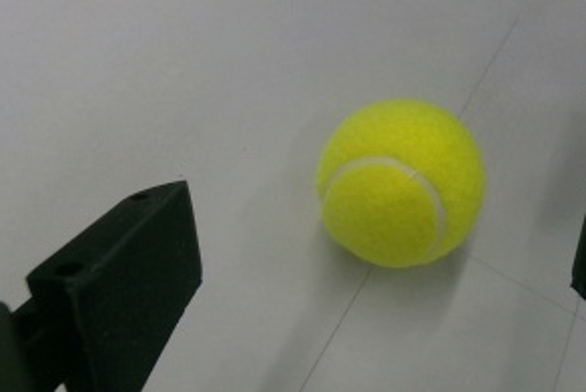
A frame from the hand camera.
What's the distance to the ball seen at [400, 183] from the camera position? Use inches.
From the viewpoint of this photo, the ball seen at [400, 183] is 5.7 in away.
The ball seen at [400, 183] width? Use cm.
Width-wise, the ball seen at [400, 183] comes in at 6.2 cm.
